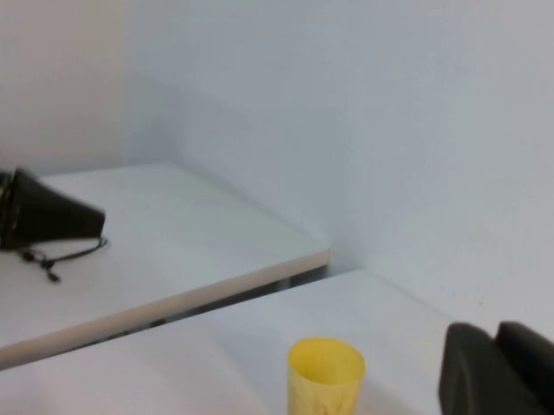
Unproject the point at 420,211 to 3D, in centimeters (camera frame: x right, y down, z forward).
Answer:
(21.7, 0.5, 81.1)

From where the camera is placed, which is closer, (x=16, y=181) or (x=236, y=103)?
(x=16, y=181)

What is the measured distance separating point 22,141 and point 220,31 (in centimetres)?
57.1

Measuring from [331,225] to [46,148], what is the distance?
2.588 ft

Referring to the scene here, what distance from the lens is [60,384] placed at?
23.22 inches

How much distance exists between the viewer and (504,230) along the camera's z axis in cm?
70.9

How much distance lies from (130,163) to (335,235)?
806mm

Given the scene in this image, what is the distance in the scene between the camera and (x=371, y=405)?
0.59 m

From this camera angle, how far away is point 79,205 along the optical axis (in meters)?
0.42

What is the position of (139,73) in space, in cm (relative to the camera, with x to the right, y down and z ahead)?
(-35.3, -34.6, 139.4)

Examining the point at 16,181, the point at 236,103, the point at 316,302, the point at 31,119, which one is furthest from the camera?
the point at 31,119

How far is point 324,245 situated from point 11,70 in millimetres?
824

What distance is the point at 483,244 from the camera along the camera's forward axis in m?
0.74

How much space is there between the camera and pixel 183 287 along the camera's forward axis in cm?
81.7

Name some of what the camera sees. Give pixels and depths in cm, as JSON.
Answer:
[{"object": "yellow cup", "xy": [325, 374], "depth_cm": 55.8}]

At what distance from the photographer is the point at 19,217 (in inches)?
15.59

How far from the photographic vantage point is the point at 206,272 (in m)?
0.86

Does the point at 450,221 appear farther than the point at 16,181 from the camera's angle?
Yes
